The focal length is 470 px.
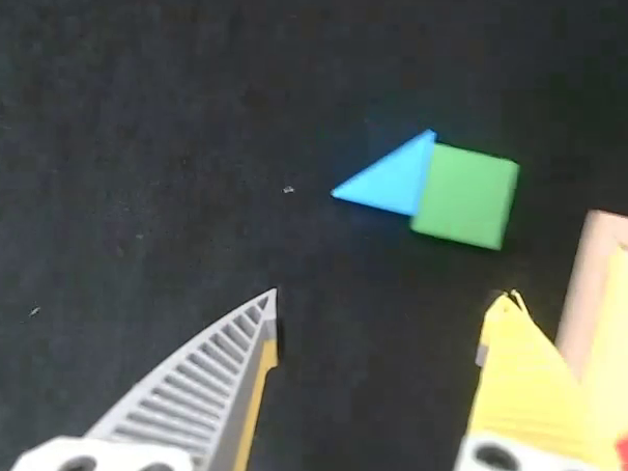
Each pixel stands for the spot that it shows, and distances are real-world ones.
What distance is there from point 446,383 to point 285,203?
10.1 centimetres

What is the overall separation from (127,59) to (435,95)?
122 millimetres

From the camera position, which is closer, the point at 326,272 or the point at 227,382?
the point at 227,382

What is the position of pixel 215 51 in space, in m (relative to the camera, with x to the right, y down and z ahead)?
(-0.039, -0.072, 0.185)

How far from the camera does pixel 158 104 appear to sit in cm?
18.5

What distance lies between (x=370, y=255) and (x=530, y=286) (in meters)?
0.07

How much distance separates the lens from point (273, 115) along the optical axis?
0.19 metres

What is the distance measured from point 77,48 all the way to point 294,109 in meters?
0.09

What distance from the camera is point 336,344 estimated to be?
196mm

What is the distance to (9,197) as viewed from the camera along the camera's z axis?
186 millimetres

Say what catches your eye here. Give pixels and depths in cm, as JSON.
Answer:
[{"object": "blue triangle", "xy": [387, 182], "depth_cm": 18.3}]

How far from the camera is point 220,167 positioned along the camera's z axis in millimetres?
188

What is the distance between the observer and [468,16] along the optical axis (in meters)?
0.19

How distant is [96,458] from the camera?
7.1 centimetres

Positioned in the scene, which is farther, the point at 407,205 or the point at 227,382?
the point at 407,205

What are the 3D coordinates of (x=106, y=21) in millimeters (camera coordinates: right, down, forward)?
(-81, -83, 182)

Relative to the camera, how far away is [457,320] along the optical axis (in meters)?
0.20

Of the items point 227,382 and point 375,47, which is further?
point 375,47
